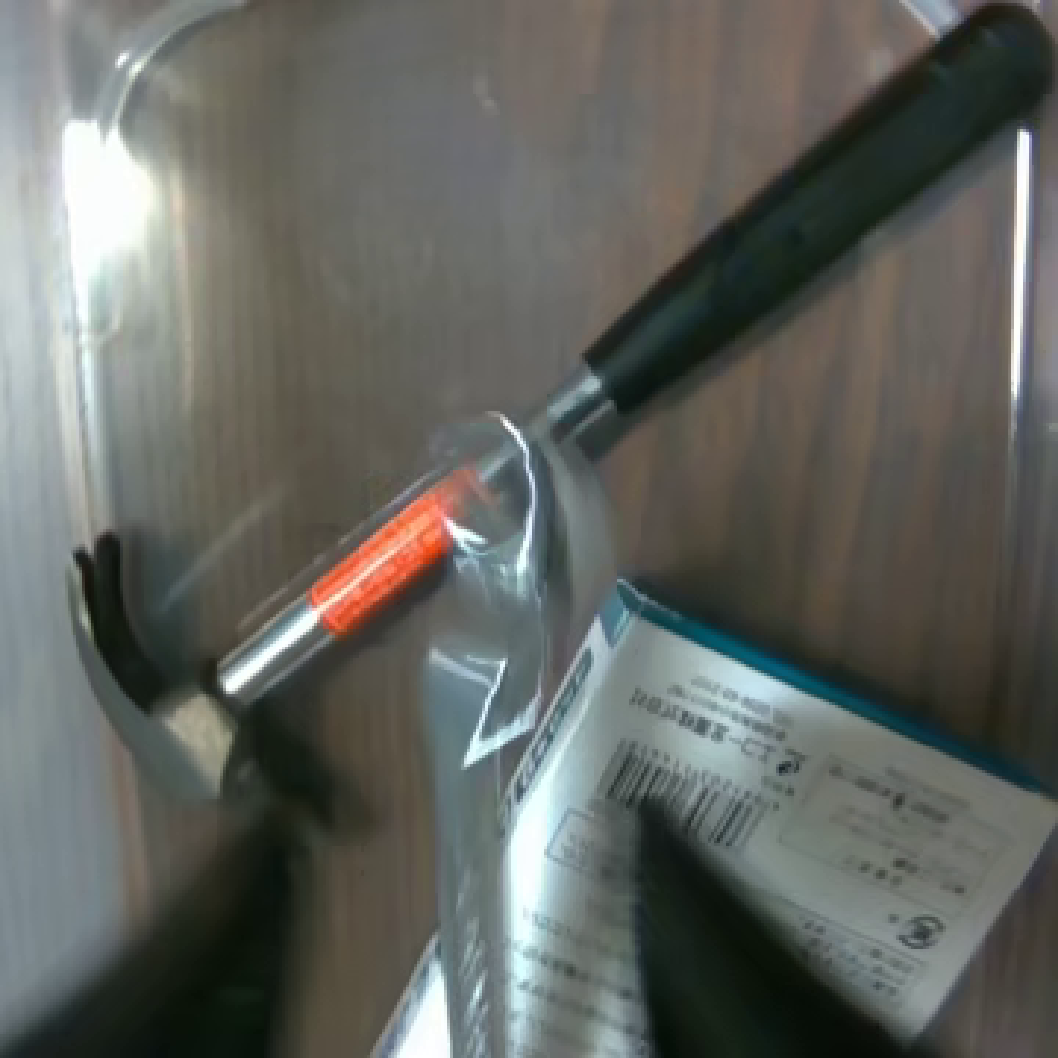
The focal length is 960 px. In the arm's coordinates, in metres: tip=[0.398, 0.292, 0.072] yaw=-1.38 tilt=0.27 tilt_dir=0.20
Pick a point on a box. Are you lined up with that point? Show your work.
Box: pixel (874, 833)
Going straight down, the gripper lands at: (446, 641)
Offset right in the image ≈ 0.068 m
Offset up in the image ≈ -0.021 m
Image right, in the arm's axes = (cos(yaw), sin(yaw)) = (cos(-1.38), sin(-1.38)) = (0.190, -0.982)
Image up, in the arm's axes = (-sin(yaw), cos(yaw)) = (0.982, 0.190)
Move = offset right × image right + offset up × image up = 0.068 × (0.190, -0.982) + (-0.021) × (0.982, 0.190) = (-0.008, -0.071) m
Target = tip + move = (0.398, 0.292) + (-0.008, -0.071) = (0.390, 0.221) m
Distance to move = √((-0.008)² + (-0.071)²) = 0.071 m
Lined up (within 0.02 m)? 0.071 ≥ 0.02, so no
